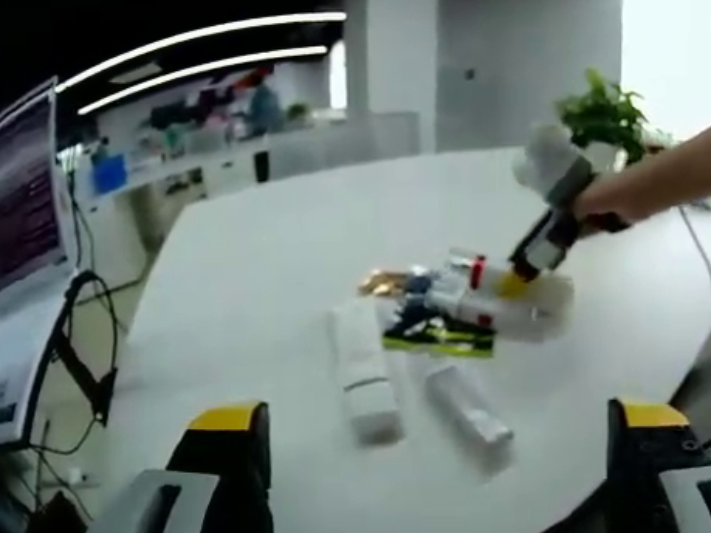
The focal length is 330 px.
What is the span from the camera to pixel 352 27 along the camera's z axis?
241.6 cm

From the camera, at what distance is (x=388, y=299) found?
1.372 ft

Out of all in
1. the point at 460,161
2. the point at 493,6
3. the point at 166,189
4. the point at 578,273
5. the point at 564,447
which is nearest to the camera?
the point at 564,447

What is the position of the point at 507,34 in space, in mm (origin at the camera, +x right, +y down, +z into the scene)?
(1275, -2196, 2270)

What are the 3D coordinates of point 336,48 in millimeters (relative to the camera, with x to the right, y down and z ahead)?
(-519, -3644, 4715)

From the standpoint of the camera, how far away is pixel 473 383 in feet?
0.807

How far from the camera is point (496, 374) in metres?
0.281

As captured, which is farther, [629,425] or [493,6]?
[493,6]

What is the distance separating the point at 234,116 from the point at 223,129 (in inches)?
67.22

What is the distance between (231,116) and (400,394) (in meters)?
5.121

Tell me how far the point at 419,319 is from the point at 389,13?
2.854 metres

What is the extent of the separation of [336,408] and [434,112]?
3033 mm

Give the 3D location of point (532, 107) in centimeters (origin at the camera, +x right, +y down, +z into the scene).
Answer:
(149.5, -143.9, 236.7)

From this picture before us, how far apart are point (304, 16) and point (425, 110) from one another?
2.801m

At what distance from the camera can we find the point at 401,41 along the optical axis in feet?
7.682

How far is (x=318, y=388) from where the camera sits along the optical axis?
0.995 ft

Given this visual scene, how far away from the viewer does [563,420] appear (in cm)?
21.5

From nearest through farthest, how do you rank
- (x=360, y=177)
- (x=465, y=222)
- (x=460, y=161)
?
1. (x=465, y=222)
2. (x=360, y=177)
3. (x=460, y=161)

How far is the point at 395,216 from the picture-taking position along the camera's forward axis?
67.9 cm

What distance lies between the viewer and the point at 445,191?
0.805 meters

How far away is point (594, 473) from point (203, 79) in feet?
19.268
